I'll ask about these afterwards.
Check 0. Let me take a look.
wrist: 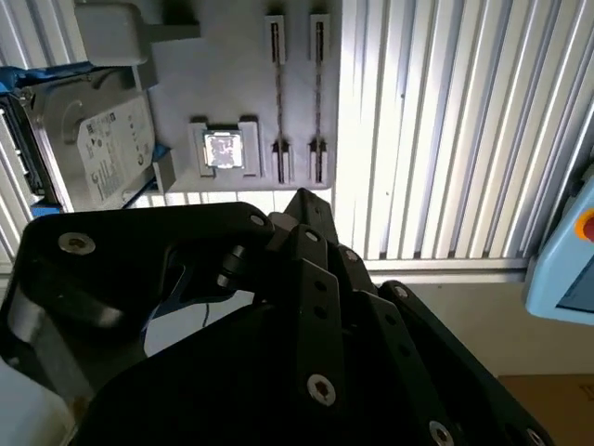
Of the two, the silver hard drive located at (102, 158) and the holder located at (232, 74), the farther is the holder.
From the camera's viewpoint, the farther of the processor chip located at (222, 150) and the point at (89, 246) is the processor chip located at (222, 150).
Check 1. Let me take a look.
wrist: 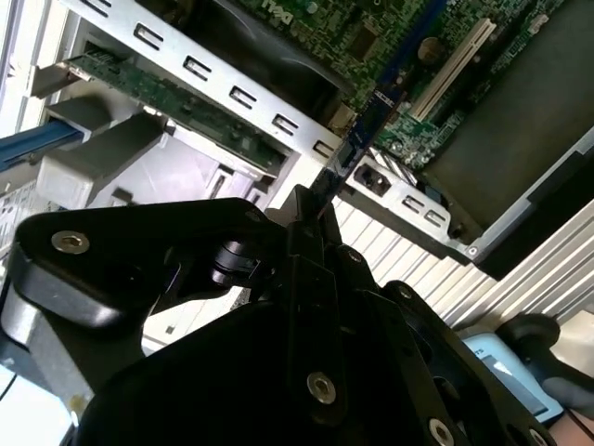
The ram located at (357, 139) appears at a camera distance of 5.4 inches.
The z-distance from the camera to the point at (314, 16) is 11.1 inches.
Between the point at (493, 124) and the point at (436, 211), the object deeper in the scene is the point at (493, 124).
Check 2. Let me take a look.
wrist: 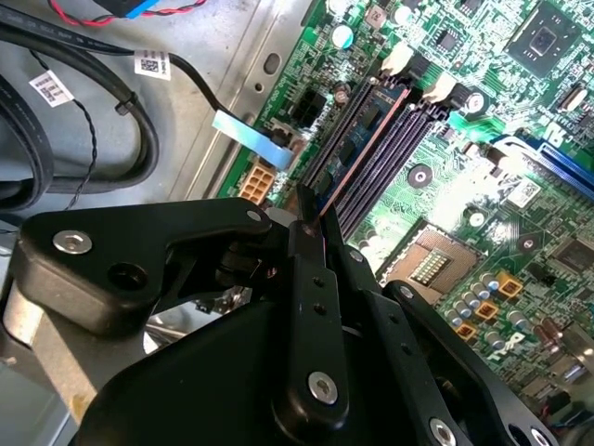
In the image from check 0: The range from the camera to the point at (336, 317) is 3.3 inches.
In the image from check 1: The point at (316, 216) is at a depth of 5.5 inches.
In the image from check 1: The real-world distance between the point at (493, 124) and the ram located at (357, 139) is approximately 8.0 inches.
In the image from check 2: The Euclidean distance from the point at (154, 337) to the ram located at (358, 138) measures 6.4 inches.
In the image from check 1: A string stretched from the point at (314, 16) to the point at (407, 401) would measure 11.4 inches.
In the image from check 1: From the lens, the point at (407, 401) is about 2.6 inches away.
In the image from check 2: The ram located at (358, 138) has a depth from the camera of 6.1 inches.
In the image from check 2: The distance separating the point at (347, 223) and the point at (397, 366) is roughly 4.3 inches.
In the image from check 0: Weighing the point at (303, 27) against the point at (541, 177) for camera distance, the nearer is the point at (303, 27).
